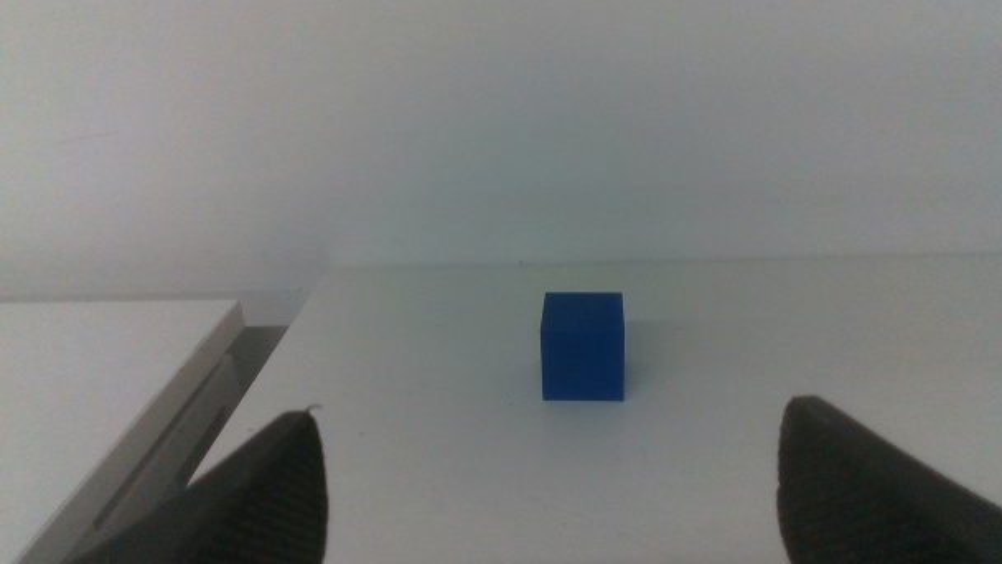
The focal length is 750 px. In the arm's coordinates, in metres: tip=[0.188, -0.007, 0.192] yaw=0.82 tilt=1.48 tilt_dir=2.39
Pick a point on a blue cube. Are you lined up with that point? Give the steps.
Blue cube: pixel (584, 345)
Spot straight below the gripper: below the image
Gap right in the image: about 0.031 m
Gap up in the image: about 0.279 m
Image right, in the arm's axes = (cos(yaw), sin(yaw)) = (cos(0.82), sin(0.82)) = (0.682, 0.731)
Image up, in the arm's axes = (-sin(yaw), cos(yaw)) = (-0.731, 0.682)
Move = gap right * image right + gap up * image up = 0.031 * (0.682, 0.731) + 0.279 * (-0.731, 0.682) = (-0.183, 0.213) m
Goal = tip + move = (0.188, -0.007) + (-0.183, 0.213) = (0.005, 0.206) m
Length of the move = sqrt((-0.183)^2 + 0.213^2) = 0.281 m
Lined up (within 0.02 m)? 0.281 >= 0.02, so no
